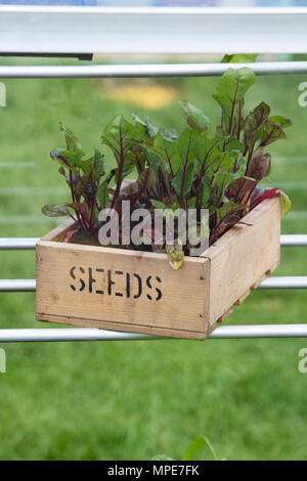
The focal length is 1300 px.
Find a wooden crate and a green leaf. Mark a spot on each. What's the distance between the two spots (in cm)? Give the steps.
Wooden crate: at (155, 279), depth ≈ 192.3 cm
Green leaf: at (255, 123), depth ≈ 202.8 cm
Offset in the image plane ≈ 28.7 cm
Depth offset = 202.8 − 192.3 = 10.5 cm
Distance = √(offset in the image plane² + depth offset²) = √(28.7² + 10.5²) = 30.6 cm
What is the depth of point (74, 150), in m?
2.004
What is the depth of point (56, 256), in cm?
197.4
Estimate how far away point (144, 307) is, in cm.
194.3
